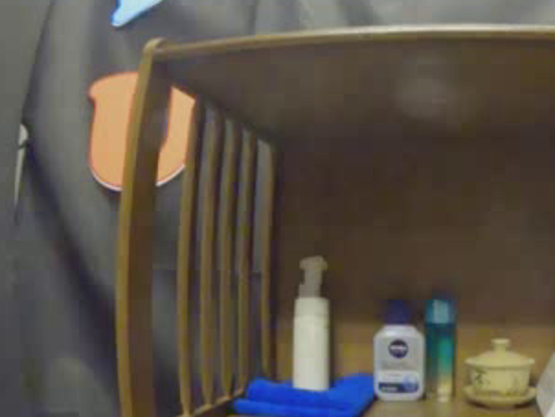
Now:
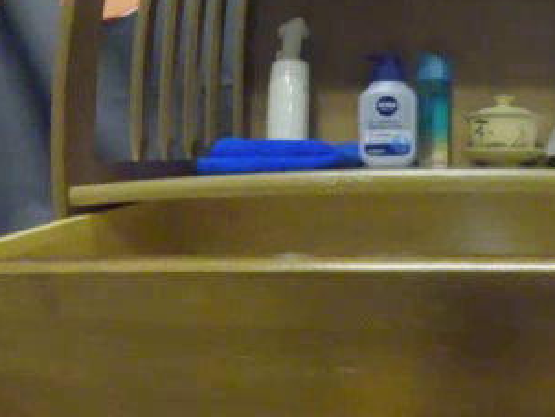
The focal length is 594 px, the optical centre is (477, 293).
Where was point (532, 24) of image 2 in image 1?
[527, 256]
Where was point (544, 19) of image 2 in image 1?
[538, 250]
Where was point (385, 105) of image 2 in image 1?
[396, 348]
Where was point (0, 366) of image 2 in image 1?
out of view
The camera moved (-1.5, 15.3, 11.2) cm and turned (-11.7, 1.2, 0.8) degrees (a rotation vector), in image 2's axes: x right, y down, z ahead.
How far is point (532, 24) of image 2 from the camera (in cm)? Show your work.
Same point in image 1: (527, 256)
Lens distortion: too large to triangulate
Estimated depth ~ 60.8 cm
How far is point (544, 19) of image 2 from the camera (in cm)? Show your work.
Same point in image 1: (538, 250)
Lens distortion: too large to triangulate
Estimated depth ~ 60.6 cm
